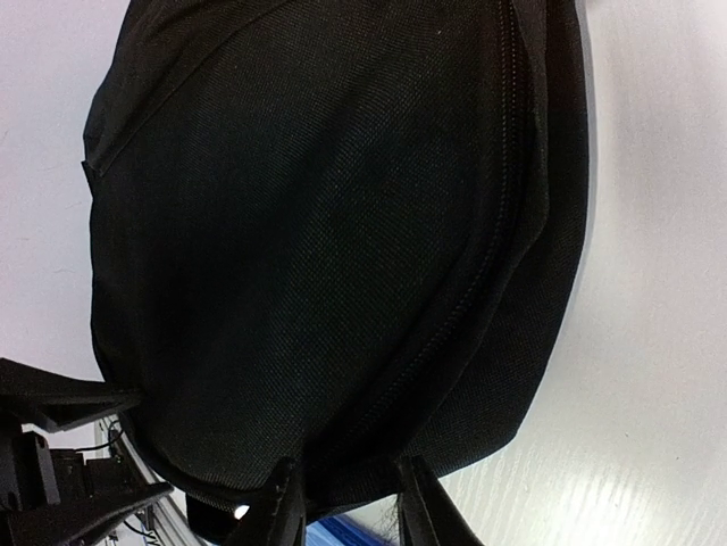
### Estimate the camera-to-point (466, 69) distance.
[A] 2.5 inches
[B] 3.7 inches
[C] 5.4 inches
B

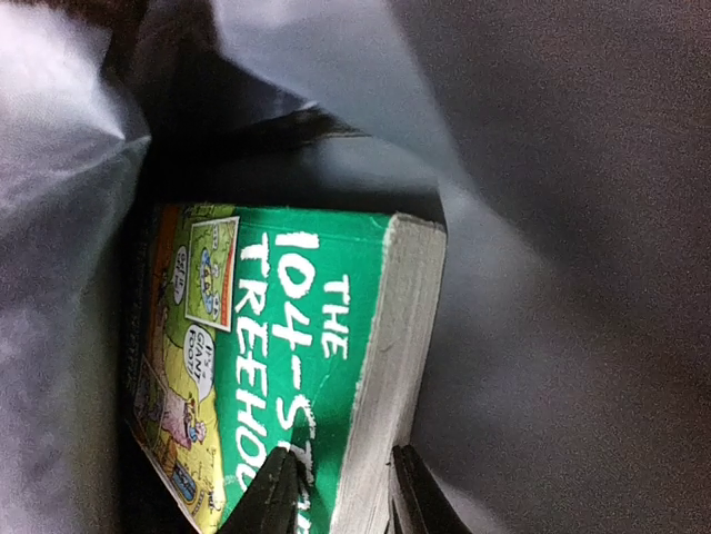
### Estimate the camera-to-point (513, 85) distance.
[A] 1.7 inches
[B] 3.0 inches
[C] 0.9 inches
B

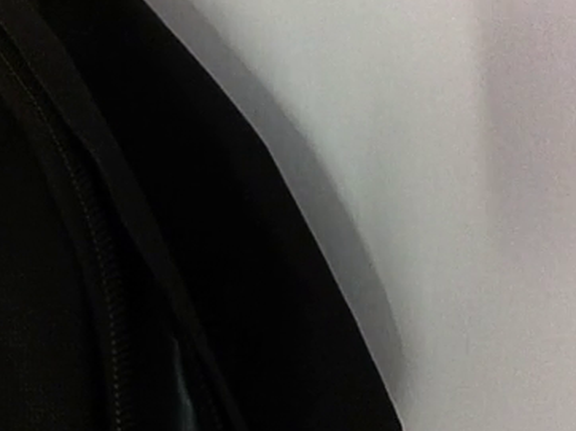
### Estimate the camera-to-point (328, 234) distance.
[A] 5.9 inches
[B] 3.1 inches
A

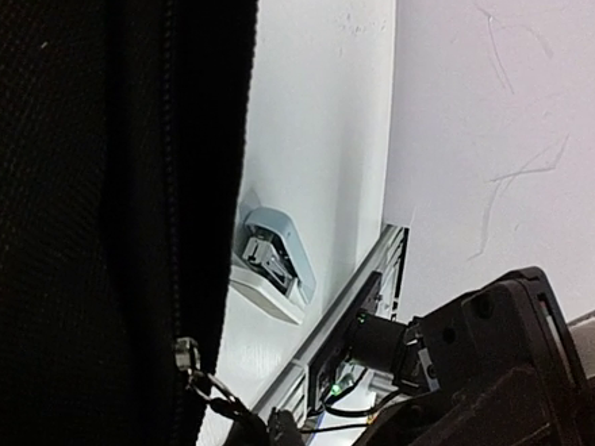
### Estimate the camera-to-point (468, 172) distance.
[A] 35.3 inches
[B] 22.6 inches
B

